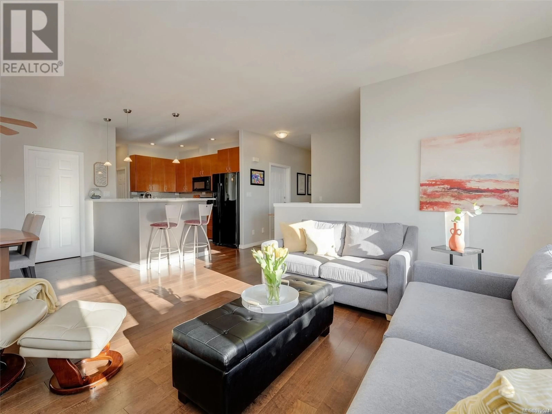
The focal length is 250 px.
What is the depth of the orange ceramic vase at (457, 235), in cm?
233.2
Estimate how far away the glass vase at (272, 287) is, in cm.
160.7
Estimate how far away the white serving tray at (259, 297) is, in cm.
164.0
